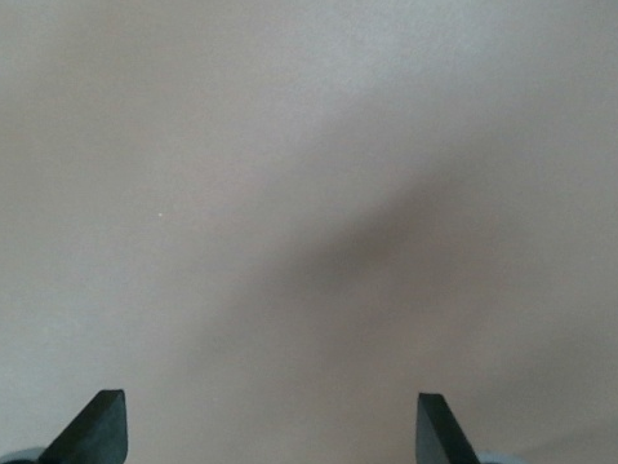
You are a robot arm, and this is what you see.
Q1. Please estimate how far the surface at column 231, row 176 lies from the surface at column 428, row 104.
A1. 153 millimeters.

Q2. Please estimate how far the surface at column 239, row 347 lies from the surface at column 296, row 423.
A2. 83 millimeters.

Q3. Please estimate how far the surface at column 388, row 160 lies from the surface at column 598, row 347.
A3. 211 millimeters.

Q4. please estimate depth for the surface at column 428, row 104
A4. 345 millimeters.

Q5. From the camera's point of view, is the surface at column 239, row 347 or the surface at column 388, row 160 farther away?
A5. The surface at column 239, row 347.

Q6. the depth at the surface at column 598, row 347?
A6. 373 millimeters.

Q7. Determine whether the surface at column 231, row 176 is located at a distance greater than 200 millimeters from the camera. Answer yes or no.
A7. Yes.

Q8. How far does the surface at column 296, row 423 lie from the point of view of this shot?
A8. 428 millimeters.

